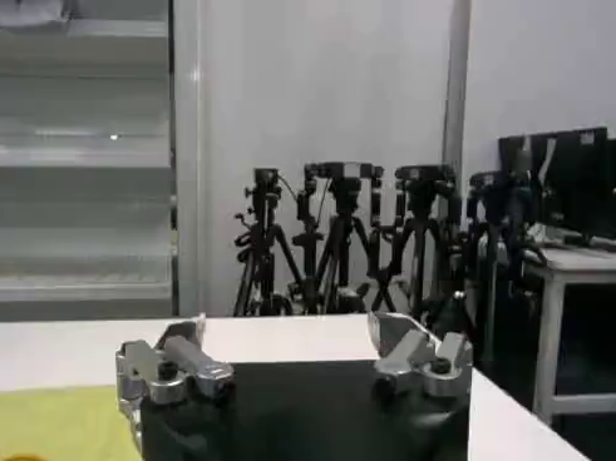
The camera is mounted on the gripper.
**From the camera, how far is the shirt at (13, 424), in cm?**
Somewhere near 37.8 centimetres.

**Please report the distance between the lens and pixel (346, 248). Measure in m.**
Looks like 1.388 metres.

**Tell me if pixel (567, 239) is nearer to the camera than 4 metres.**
yes

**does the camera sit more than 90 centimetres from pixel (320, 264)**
yes

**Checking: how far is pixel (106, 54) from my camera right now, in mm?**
Depth: 1267 millimetres.

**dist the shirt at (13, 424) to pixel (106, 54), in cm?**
Just about 120.8 centimetres.

